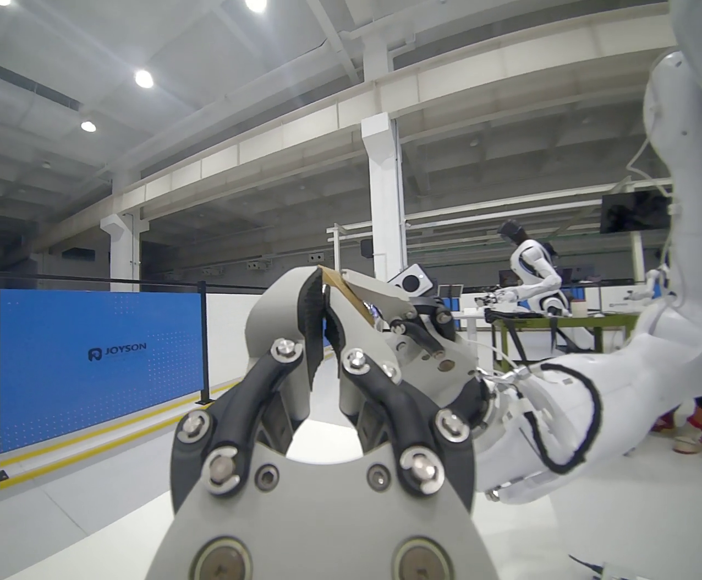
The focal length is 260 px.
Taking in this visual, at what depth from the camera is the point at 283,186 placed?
31.271 feet

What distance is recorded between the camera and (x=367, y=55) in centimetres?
677.8

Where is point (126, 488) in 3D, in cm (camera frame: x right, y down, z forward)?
(-113.6, 100.9, 115.3)

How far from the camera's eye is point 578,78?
5575 mm

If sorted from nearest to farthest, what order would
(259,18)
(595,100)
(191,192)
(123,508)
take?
(123,508), (259,18), (595,100), (191,192)

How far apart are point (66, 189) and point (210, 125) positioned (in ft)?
22.402

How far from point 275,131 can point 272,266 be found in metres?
4.675

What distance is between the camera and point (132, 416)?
177.1 centimetres

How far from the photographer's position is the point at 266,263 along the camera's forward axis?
10.248 metres

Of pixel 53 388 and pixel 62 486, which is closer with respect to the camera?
pixel 62 486

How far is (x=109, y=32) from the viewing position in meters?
4.602

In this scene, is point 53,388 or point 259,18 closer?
point 53,388

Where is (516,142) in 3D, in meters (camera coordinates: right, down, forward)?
(4.929, -4.356, 7.906)

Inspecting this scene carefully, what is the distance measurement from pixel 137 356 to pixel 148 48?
25.013 feet

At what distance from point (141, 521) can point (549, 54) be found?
8615mm

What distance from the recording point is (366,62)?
680.1 cm

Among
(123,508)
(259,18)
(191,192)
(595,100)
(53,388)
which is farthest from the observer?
(191,192)

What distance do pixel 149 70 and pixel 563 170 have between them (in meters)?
11.667

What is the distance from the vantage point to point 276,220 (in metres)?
10.263

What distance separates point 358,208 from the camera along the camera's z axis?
9.365m

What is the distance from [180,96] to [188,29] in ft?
7.176

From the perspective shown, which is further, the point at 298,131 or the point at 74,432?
the point at 298,131

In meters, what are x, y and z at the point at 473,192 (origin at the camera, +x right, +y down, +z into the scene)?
(3.959, -3.136, 8.672)
